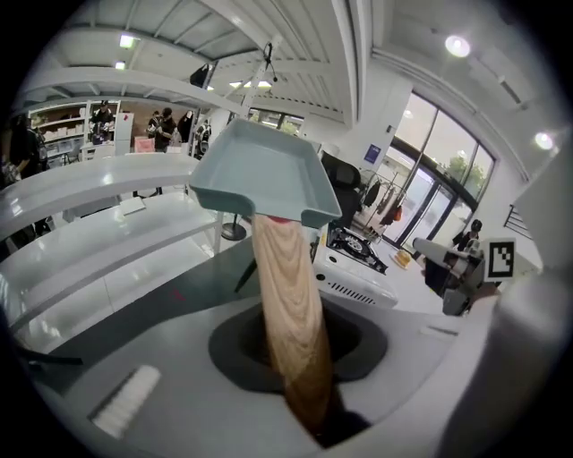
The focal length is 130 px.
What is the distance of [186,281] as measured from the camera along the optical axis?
822 millimetres

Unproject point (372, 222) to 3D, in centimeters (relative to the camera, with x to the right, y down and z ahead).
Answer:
(224.0, -12.7, 329.9)

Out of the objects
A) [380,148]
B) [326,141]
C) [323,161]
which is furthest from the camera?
[326,141]

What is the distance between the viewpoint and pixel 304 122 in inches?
127.29

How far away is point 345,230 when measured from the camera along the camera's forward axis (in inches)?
20.34

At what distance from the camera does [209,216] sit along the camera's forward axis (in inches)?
37.26

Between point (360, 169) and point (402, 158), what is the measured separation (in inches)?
50.16

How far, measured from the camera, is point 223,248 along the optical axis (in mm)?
1554

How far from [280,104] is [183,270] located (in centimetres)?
476.2

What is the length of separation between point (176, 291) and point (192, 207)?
0.664 meters

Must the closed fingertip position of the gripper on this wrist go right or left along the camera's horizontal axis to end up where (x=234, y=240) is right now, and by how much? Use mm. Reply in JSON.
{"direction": "left", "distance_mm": 773}

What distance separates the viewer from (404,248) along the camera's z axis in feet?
10.806

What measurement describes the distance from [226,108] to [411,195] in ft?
14.454

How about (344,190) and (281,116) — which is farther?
(281,116)

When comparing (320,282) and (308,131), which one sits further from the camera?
(308,131)

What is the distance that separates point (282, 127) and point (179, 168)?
13.724 ft

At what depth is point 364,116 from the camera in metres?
2.602

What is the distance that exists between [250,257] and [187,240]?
74.8cm

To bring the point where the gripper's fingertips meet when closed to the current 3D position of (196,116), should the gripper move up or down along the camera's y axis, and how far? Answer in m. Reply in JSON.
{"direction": "up", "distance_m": 0.961}

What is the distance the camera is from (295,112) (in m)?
3.204

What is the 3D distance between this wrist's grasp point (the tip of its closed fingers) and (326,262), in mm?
208

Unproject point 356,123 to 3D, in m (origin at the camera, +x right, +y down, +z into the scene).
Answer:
(1.724, -2.674, 2.753)

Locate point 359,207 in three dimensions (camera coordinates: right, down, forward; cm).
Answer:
(178.0, -51.2, 320.3)

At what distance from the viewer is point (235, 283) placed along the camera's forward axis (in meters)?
1.005

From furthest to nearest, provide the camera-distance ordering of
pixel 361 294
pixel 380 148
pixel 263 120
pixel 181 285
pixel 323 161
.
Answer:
pixel 263 120 → pixel 380 148 → pixel 181 285 → pixel 323 161 → pixel 361 294

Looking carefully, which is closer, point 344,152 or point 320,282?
point 320,282

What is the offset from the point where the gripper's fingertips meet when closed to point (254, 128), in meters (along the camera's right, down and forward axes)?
(-0.066, -0.215, 0.077)
